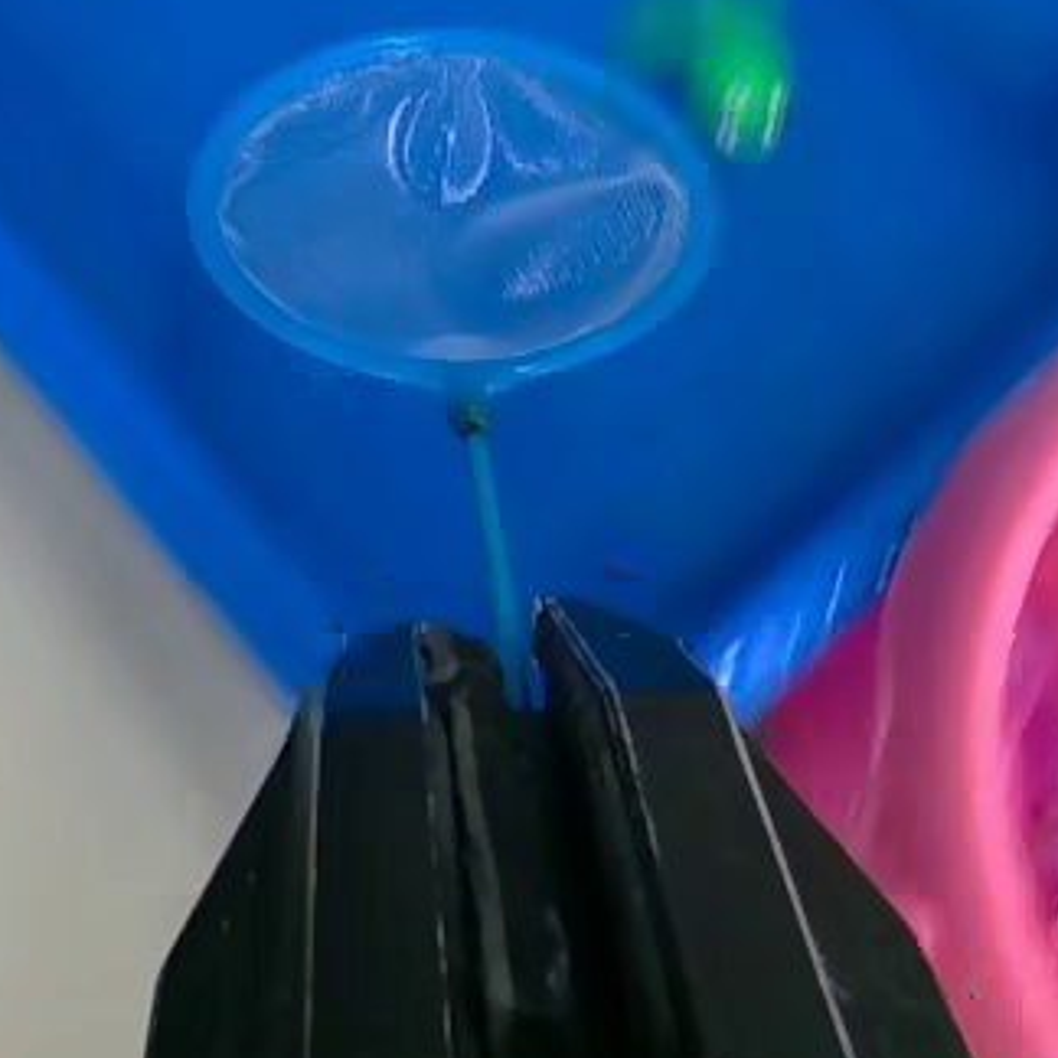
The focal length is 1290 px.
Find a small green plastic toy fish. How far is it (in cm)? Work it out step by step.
Position in the image: (710, 31)
Edges: (631, 58), (788, 58)
Apparent span = 788 - 631 = 157 px
Actual span ≈ 3.1 cm
Distance from the camera = focal length × actual span / apparent span = 1290 × 3.1 / 157 = 25.5 cm
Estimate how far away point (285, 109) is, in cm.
20.7
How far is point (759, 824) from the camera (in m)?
0.066
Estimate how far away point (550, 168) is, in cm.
19.6
